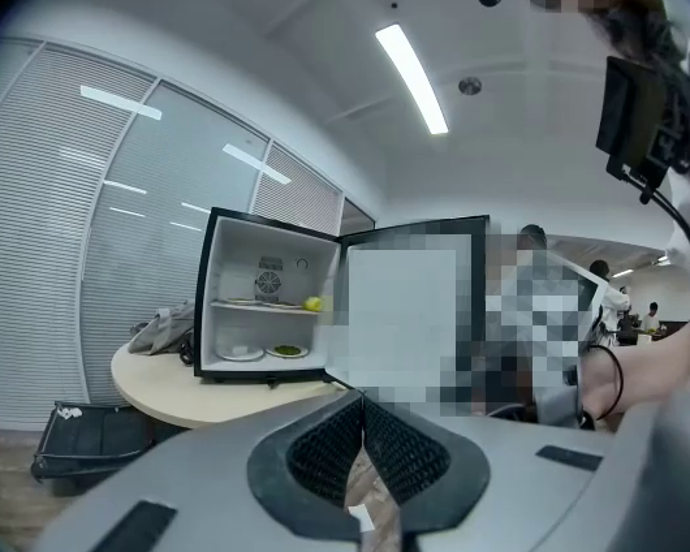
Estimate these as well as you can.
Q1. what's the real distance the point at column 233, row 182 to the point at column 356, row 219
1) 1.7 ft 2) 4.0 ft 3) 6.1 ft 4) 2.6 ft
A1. 3) 6.1 ft

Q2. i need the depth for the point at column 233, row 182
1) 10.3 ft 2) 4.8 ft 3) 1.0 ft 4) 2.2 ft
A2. 2) 4.8 ft

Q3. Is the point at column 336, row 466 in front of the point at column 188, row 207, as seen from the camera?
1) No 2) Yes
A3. 2) Yes

